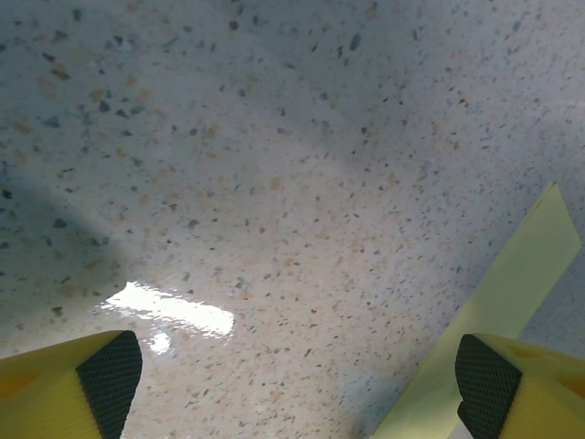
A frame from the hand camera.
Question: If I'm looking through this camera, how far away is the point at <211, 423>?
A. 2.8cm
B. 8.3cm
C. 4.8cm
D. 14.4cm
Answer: D.

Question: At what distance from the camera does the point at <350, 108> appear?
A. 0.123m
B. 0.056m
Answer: A.

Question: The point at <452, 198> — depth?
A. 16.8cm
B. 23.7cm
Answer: A.

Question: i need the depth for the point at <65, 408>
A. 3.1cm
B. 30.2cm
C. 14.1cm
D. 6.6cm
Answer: D.

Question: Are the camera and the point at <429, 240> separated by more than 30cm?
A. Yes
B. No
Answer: B.

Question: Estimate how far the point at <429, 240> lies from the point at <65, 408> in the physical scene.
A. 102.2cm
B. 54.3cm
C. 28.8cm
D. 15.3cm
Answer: D.

